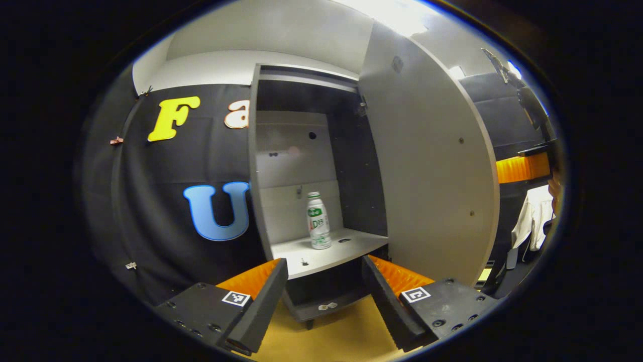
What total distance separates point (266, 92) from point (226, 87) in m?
0.612

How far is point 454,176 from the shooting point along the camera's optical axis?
0.874 ft

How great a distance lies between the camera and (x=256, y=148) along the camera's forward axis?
600 mm

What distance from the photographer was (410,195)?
1.258ft

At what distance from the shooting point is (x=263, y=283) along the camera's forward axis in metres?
0.098

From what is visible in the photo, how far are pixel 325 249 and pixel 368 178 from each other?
0.994 ft

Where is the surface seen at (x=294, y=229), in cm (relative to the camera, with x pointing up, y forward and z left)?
(-21.9, 63.7, 10.7)

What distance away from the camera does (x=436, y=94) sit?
0.825 feet

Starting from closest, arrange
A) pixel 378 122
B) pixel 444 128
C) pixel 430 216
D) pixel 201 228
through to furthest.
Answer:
pixel 444 128 < pixel 430 216 < pixel 378 122 < pixel 201 228

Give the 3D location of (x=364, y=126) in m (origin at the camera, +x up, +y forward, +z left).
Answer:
(0.217, 0.509, -0.155)

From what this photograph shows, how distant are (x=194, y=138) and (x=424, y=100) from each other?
981mm

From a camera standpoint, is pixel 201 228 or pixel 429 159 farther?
pixel 201 228

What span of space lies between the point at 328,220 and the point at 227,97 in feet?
3.231

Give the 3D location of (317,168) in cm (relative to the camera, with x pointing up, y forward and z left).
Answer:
(7.0, 71.1, 1.2)

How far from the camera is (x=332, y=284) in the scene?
492 mm

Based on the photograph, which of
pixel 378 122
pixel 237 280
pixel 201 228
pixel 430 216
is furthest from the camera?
pixel 201 228

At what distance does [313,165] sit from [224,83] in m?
0.914

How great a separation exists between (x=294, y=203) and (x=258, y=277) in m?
0.539

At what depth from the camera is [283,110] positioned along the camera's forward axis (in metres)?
0.643

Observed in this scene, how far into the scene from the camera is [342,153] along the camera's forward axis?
0.663 metres

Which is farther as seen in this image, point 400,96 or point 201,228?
point 201,228

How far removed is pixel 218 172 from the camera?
67.9cm

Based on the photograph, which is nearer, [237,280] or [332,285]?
[237,280]
